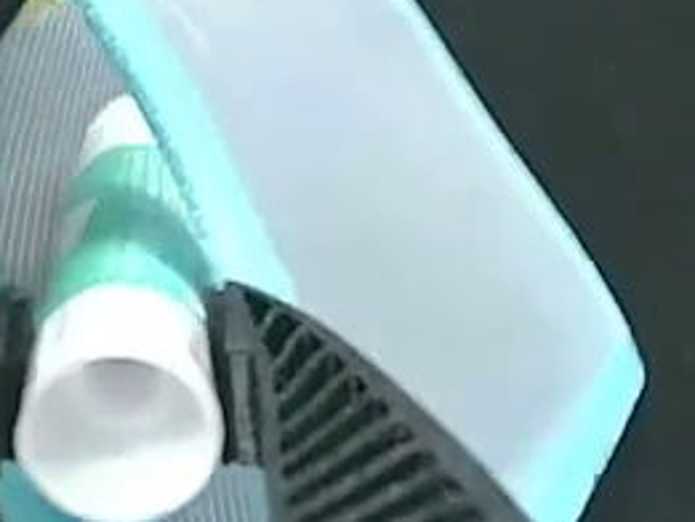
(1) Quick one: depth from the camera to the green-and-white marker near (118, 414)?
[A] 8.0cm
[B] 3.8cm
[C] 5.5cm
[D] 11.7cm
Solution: D
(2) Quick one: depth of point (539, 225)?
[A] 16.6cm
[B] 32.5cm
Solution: B
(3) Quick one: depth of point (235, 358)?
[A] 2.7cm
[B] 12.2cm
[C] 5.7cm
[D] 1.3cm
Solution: B
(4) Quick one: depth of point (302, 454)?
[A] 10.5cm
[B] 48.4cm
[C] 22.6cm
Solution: A
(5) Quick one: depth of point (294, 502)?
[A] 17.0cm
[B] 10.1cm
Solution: B
